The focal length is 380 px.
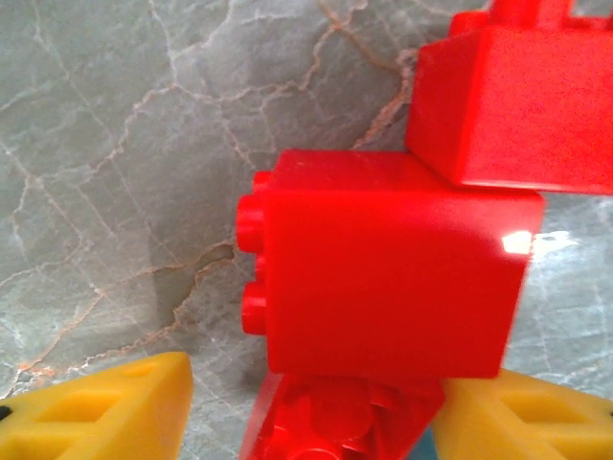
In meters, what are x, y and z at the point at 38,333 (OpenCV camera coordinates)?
(-0.071, 0.028, 0.101)

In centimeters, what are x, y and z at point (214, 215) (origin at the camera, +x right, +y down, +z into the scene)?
(-2.0, -0.4, 8.6)

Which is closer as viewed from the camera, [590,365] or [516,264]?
[516,264]

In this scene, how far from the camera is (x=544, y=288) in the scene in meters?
0.091

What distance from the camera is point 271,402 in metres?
0.077

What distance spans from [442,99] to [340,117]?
0.083 feet

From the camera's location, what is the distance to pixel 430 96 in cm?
6.1

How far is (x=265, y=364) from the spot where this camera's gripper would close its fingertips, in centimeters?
1.4

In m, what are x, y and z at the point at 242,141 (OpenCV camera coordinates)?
(-0.012, -0.019, 0.079)

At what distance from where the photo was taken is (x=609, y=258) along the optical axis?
87mm

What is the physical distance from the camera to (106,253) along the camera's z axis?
0.298 ft

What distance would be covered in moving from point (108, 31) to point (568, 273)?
0.113 meters

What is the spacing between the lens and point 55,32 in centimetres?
7.3

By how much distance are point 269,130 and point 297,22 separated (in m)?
0.021

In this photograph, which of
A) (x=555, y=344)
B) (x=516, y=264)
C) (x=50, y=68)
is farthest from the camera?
(x=555, y=344)

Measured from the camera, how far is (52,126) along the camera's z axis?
79 millimetres

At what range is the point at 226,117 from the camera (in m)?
0.078

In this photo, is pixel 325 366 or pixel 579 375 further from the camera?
pixel 579 375

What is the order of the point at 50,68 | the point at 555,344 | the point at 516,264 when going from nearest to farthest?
1. the point at 516,264
2. the point at 50,68
3. the point at 555,344

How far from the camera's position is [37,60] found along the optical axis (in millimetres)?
75

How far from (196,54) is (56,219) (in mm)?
51

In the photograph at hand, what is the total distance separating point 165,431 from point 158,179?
0.054 metres

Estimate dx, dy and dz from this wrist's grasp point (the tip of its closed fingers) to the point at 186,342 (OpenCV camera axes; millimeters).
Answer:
(-32, -5, 6)

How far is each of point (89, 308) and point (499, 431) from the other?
9.5 cm

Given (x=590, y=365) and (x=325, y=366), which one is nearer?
(x=325, y=366)

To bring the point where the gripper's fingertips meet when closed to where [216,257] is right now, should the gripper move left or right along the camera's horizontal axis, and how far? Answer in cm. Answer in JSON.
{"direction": "left", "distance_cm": 2.1}
